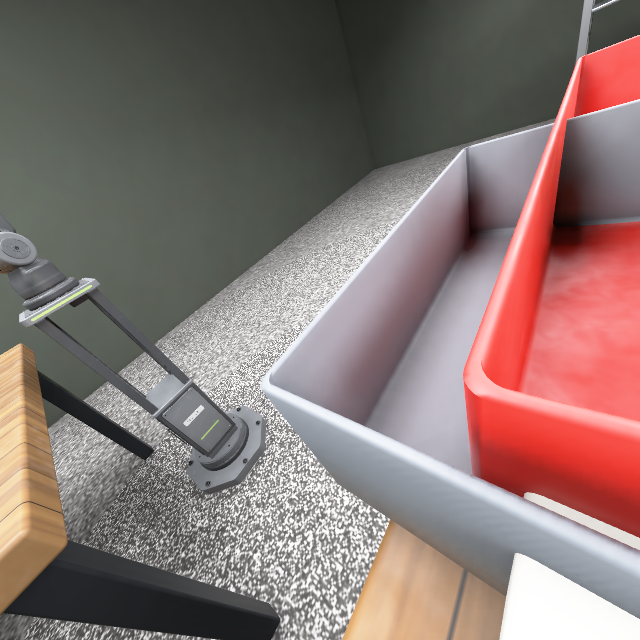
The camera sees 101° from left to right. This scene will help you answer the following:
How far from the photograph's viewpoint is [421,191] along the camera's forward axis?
3038mm

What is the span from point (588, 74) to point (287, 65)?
401.3 cm

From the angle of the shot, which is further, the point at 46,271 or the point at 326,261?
the point at 326,261

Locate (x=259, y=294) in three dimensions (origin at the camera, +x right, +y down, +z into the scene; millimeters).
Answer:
(-578, -243, 2510)

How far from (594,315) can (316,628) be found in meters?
0.99

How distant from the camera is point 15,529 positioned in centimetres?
30.8

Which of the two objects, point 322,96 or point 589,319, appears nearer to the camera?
point 589,319

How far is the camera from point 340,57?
12.882 feet

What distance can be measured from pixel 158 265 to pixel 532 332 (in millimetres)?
2867

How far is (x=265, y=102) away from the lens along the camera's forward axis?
10.164ft

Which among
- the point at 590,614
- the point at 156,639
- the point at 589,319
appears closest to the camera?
the point at 590,614

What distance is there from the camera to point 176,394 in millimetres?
960

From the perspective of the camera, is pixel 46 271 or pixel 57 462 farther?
pixel 57 462

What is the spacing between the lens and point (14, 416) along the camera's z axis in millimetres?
550

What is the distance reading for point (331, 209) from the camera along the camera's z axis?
3.90 meters

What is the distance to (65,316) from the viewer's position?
2046mm

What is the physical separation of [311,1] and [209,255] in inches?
143.69

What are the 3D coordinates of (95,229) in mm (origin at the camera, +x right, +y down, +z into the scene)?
(-1805, -728, 2114)

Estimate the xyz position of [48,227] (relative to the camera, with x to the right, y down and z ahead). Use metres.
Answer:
(-1.983, -0.676, 1.920)

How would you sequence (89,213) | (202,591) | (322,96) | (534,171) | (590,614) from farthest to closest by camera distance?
1. (322,96)
2. (89,213)
3. (202,591)
4. (534,171)
5. (590,614)

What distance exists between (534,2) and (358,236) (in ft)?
10.46

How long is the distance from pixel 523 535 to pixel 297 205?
3965 millimetres

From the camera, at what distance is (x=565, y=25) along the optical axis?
2811mm
